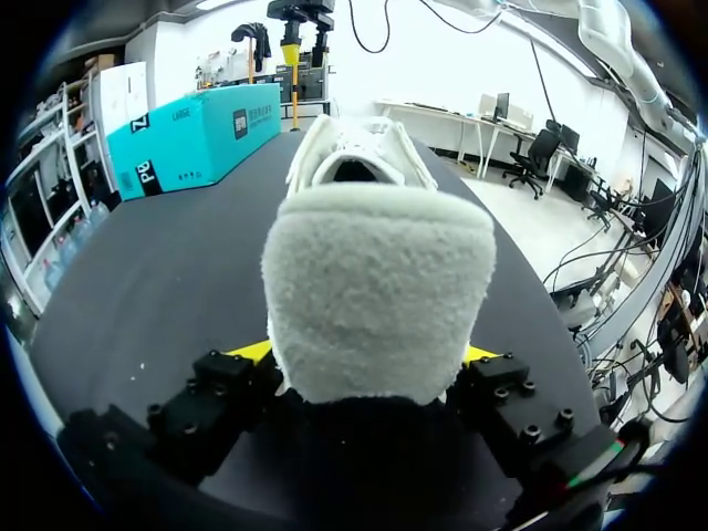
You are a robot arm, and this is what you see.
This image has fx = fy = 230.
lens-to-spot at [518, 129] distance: 2.4 metres
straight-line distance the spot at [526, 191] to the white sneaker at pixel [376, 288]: 3.4 metres
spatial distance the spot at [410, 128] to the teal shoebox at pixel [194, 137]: 3.2 metres
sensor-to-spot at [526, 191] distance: 2.5 metres
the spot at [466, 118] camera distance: 2.2 metres
